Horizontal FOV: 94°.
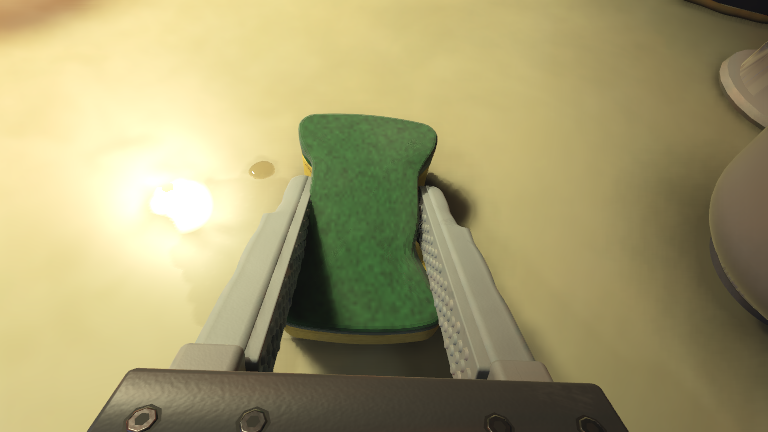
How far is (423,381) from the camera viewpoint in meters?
0.061

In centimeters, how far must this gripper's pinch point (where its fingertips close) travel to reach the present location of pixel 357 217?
2.8

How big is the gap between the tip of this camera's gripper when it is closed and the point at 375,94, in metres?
0.083

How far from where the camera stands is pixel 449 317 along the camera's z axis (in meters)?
0.101

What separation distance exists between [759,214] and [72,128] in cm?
31.4

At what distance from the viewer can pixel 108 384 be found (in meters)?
0.133

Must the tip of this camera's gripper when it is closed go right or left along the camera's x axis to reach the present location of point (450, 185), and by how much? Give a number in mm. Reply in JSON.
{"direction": "right", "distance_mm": 44}

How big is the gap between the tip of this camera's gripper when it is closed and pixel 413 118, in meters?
0.072

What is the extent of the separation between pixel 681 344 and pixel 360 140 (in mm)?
175

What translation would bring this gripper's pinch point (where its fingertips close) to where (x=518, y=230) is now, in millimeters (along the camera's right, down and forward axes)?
(77, 16, 17)

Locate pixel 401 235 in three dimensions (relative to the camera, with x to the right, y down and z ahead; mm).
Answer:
(7, 8, 141)

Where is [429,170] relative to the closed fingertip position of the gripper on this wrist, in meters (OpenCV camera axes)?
(0.033, -0.016, 0.029)

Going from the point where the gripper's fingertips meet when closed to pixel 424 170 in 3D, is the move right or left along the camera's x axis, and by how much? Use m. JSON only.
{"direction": "right", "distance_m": 0.026}

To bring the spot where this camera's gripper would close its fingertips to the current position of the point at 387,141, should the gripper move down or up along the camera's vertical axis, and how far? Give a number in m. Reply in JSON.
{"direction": "up", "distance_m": 0.025}

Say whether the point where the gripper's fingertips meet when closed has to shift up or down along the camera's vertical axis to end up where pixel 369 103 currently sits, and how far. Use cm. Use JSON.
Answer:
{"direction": "up", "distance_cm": 5.8}

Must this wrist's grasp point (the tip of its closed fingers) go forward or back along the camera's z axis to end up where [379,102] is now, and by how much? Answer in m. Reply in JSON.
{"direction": "forward", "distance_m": 0.049}

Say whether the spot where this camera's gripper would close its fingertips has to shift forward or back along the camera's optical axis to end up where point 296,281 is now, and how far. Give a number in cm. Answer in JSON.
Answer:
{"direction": "back", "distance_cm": 5.1}

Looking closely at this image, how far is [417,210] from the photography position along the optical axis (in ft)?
0.484

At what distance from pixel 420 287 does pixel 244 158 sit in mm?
116

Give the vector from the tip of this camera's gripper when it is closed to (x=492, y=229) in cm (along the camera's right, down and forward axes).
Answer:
(6.3, 1.6, 1.6)
